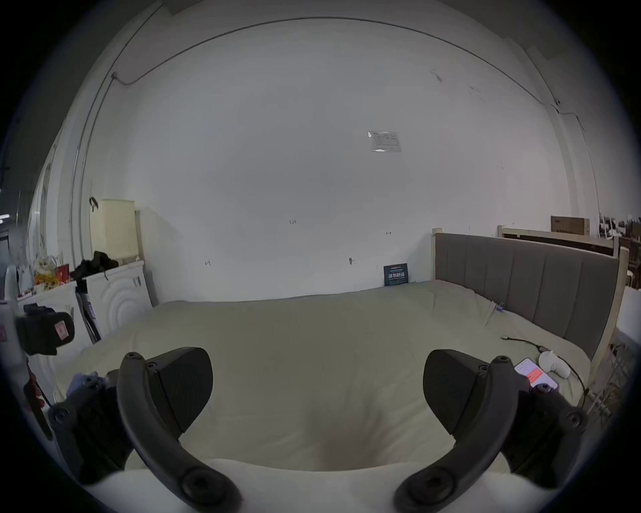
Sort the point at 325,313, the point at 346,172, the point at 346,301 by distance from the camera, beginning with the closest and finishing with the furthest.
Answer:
1. the point at 325,313
2. the point at 346,301
3. the point at 346,172

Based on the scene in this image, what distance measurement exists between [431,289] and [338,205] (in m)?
0.753

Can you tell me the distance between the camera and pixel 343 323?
0.765m

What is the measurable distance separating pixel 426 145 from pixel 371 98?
53.5 centimetres

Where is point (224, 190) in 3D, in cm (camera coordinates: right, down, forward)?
(-64.2, -44.8, 111.8)

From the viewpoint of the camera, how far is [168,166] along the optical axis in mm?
1065

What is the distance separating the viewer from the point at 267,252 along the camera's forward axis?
3.888 ft

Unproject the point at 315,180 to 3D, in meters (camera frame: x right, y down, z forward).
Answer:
(-0.029, -0.482, 1.128)

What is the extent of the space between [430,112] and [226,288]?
2057mm

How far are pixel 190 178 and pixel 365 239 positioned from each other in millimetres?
1324

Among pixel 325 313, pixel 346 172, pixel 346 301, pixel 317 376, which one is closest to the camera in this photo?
pixel 317 376

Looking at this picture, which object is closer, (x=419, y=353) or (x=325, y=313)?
(x=419, y=353)

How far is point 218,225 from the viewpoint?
45.30 inches

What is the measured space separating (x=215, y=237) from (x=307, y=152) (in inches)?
32.79

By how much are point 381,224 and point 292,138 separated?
2.683 ft

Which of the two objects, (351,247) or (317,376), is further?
(351,247)

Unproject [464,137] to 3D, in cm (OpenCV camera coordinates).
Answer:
(120.8, -100.4, 108.0)

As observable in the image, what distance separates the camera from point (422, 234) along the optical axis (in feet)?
3.912

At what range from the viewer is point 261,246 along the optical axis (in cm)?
117.9

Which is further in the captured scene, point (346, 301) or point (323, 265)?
point (323, 265)

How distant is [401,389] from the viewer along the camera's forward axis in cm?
37.0

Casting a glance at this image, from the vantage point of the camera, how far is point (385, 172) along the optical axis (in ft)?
3.708

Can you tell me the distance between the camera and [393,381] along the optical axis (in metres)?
0.405
